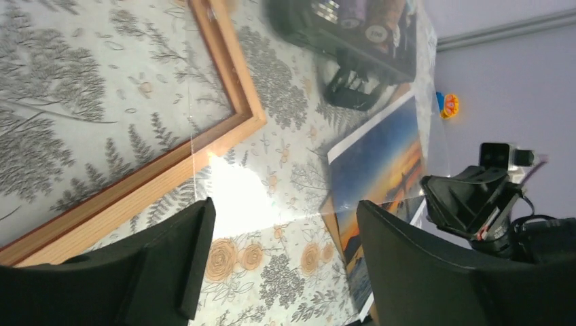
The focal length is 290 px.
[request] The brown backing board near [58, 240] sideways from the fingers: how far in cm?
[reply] 12.7 to the left
